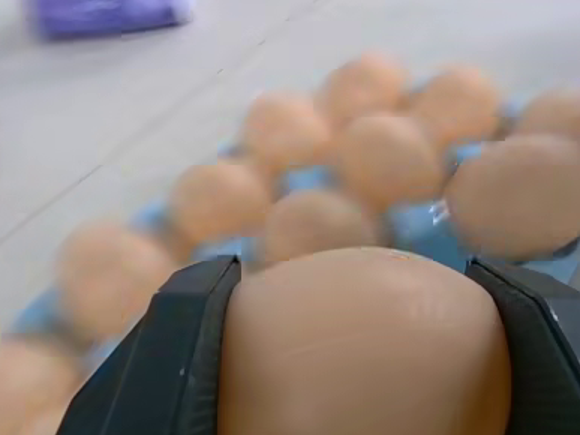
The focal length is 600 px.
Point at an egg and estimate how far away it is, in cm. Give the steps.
Pixel: (364, 383)
Opposite edges: (221, 388), (510, 388)
Apparent span = 510 - 221 = 289 px
Real span ~ 4.0 cm
Distance from the camera = focal length * real span / apparent span = 600 * 4.0 / 289 = 8.3 cm
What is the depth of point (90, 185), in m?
0.33
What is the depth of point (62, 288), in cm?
19.0
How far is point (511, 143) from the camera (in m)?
0.20
